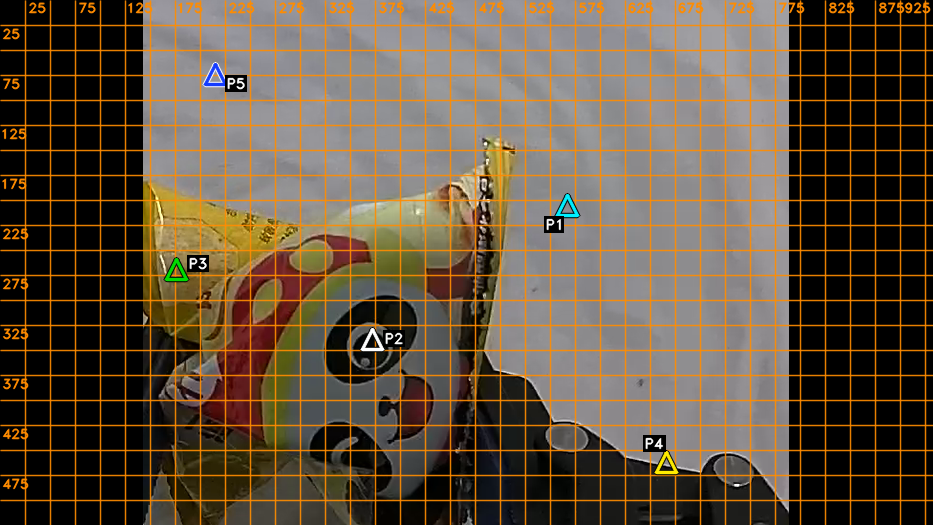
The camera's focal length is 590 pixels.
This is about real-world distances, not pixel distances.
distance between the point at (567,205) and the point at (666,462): 13 cm
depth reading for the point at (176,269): 9 cm
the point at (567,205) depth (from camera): 23 cm
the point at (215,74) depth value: 20 cm
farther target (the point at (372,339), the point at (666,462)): The point at (666,462)
